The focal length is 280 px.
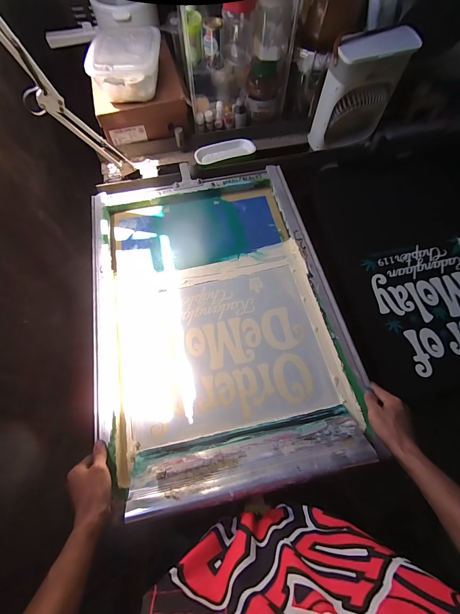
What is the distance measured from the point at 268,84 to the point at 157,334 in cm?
80.1

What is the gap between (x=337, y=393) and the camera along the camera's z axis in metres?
0.569

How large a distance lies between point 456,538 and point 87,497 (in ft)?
1.721

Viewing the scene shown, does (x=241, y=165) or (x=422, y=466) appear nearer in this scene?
(x=422, y=466)

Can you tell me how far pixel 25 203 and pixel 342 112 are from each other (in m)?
1.090

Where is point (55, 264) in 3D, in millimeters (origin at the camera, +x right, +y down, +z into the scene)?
(-671, -162, 1081)

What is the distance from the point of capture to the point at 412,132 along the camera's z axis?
2.902 feet

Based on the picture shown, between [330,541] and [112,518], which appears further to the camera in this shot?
[112,518]

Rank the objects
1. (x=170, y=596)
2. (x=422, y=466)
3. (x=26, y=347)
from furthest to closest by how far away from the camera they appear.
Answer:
(x=26, y=347) > (x=422, y=466) > (x=170, y=596)

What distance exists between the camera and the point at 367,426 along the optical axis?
1.699ft

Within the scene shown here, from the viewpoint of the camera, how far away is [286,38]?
75.1 centimetres

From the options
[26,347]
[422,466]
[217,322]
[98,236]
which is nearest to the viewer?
[422,466]

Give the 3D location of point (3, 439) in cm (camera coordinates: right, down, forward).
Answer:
(-52.3, 30.6, 65.0)

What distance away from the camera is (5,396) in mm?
679

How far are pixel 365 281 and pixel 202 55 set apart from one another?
0.713 metres

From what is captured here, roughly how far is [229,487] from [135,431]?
0.215 meters

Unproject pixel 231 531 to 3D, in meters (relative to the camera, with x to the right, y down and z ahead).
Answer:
(0.002, 0.328, 0.412)

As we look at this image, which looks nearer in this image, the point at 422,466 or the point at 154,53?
the point at 422,466

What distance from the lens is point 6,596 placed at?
0.581 metres

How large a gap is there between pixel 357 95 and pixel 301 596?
1025 millimetres

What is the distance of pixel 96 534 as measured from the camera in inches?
16.53

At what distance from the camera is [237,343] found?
623 mm

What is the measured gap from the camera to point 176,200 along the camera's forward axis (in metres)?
0.801
